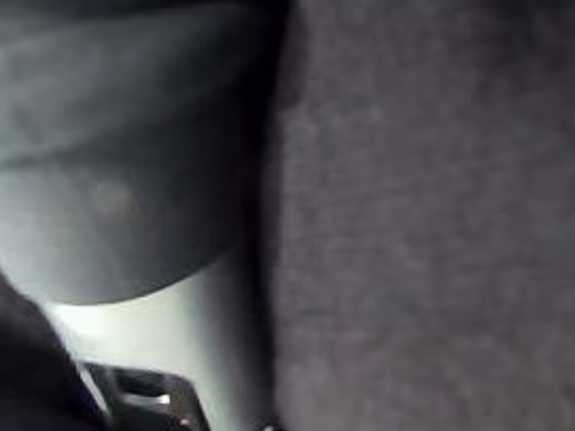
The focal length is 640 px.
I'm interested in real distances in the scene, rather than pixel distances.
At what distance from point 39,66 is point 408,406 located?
5.1cm

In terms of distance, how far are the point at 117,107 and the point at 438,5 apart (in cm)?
3.4

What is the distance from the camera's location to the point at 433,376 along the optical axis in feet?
0.230

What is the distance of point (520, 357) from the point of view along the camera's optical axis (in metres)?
0.067

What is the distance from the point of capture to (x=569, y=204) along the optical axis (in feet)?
0.210

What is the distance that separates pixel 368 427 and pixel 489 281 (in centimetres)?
2.2

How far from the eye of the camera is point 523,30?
6.2 centimetres

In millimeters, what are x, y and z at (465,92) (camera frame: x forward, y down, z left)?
(64, -13, -18)

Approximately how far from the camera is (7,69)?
0.199 feet

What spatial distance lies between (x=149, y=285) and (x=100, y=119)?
0.020 metres

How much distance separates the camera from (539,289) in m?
0.066

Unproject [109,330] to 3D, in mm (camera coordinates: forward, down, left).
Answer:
(75, 12, 20)

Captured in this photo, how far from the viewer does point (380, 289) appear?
0.229 ft

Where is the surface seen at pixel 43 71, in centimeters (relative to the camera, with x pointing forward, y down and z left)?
(6.0, -1.4, 2.3)

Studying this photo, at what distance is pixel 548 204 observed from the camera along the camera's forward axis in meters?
0.064

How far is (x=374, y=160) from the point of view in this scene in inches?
2.65
